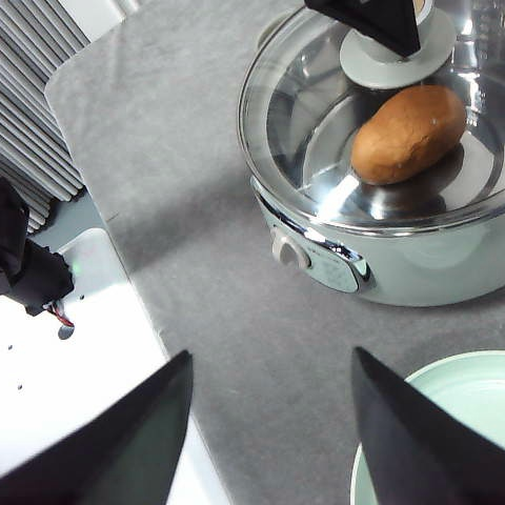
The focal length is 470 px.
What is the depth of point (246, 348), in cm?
42.3
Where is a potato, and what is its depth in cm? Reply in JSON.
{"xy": [419, 125], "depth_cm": 34.8}
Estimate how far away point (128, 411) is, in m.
0.091
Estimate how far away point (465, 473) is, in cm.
7.1
